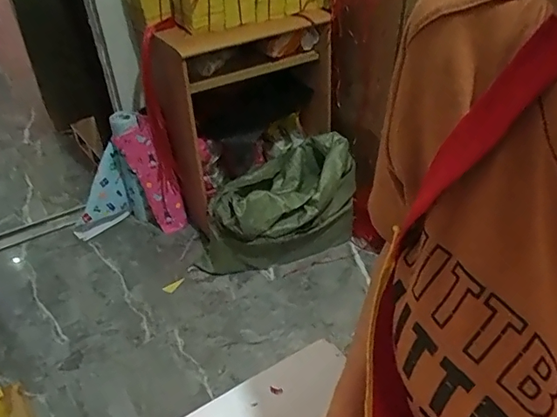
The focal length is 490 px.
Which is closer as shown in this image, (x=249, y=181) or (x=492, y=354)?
(x=492, y=354)

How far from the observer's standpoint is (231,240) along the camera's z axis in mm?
1731

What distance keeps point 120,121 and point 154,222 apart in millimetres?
515

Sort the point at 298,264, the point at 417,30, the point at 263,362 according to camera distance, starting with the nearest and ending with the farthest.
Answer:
the point at 417,30 → the point at 263,362 → the point at 298,264

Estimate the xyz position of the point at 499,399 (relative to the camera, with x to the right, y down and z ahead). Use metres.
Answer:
(0.096, 0.083, 0.212)

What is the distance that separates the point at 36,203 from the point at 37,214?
3.05 inches

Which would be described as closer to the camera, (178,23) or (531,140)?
(531,140)

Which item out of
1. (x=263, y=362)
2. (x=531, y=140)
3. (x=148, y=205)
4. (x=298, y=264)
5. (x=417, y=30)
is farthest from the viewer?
(x=148, y=205)

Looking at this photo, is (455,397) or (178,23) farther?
(178,23)

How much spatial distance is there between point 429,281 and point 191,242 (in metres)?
1.968

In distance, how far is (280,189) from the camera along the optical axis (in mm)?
1970

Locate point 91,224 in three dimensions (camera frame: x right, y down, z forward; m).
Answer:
(-0.845, 0.073, 2.216)

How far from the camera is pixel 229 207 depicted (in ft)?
5.943

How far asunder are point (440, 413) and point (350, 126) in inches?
76.17

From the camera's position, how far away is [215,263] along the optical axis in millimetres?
2011

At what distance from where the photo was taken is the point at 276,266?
1950mm

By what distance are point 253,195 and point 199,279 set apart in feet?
1.426

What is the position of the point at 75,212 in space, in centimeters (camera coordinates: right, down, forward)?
(-100.9, 2.0, 244.1)

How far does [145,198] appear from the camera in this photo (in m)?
2.208

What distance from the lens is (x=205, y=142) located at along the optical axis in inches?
78.07

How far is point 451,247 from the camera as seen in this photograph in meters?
0.232

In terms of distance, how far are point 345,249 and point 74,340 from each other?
106.9 centimetres

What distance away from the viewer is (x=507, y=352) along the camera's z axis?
0.211 metres
